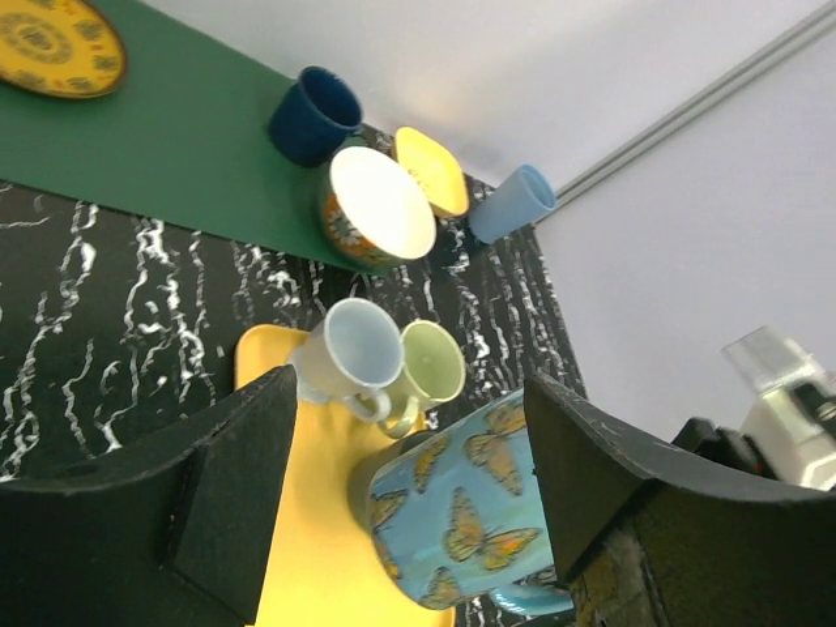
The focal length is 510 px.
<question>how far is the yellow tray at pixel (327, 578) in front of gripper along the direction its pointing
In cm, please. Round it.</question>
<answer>3cm</answer>
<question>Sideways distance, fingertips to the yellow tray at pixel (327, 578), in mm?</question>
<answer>left 79mm</answer>
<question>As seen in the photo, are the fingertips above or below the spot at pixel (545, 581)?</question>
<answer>above</answer>
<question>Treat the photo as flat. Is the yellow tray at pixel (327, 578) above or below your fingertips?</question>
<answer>below</answer>
